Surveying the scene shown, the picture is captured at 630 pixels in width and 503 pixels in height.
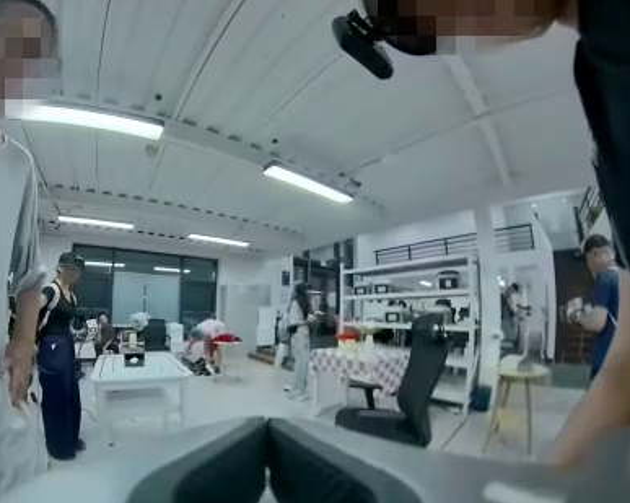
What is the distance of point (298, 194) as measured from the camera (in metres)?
3.622

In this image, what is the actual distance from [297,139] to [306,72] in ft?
2.646

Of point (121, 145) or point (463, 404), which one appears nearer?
point (121, 145)

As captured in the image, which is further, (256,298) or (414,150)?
(256,298)

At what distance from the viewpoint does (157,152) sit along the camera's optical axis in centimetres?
228.8

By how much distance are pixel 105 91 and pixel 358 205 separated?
3359 mm

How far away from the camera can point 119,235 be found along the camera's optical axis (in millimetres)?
3848

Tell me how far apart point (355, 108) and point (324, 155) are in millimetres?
753

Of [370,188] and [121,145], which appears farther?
[370,188]

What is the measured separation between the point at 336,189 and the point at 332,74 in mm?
1252

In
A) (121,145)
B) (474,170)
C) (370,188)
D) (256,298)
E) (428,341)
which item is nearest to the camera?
(428,341)

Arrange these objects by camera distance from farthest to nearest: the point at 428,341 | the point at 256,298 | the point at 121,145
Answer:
the point at 256,298, the point at 121,145, the point at 428,341

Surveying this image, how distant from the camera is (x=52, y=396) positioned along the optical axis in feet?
2.819

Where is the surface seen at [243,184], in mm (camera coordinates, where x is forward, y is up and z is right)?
(3238, 929, -938)

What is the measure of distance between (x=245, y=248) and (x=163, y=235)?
5.591 feet

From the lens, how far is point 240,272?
4.841 meters

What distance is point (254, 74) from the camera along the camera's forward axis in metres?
1.654

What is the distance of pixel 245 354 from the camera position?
15.351ft

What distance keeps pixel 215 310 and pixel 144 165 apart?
3173 millimetres

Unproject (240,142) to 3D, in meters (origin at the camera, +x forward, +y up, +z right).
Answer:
(2.371, 1.131, -0.713)

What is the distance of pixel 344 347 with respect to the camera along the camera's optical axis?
98.23 inches

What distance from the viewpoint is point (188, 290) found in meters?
4.411

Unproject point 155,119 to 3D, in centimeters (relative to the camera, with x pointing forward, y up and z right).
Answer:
(149.2, 102.3, -109.6)
